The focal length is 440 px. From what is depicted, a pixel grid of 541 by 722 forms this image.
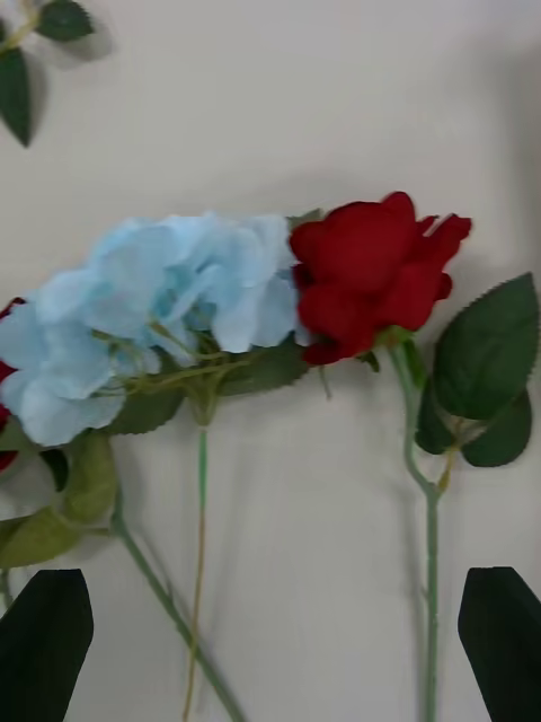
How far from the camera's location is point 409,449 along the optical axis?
23.6cm

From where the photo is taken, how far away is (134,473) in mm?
287

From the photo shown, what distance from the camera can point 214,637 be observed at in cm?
28.2

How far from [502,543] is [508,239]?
6.34 inches

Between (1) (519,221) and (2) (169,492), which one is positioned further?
(2) (169,492)

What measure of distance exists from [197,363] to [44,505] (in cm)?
18.2

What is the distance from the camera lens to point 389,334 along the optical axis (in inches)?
7.40

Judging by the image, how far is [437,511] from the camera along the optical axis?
0.244 meters

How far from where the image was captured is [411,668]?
25.4 centimetres

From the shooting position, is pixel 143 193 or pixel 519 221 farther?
pixel 143 193

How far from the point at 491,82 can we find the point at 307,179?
0.103 meters

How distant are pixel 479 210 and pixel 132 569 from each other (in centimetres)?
30.1

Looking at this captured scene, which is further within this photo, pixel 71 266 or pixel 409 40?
pixel 71 266

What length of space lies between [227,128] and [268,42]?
0.051 m

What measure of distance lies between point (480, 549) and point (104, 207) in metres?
0.300

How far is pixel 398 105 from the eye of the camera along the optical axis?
9.20 inches

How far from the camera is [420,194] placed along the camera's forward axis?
0.768 ft

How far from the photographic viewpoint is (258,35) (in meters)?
0.249

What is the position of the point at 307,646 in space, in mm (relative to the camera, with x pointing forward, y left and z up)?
(268, -26, -174)

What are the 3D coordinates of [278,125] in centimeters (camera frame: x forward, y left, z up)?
(25.0, -0.8, 13.4)

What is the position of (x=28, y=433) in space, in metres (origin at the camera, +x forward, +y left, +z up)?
(0.197, 0.106, -0.032)
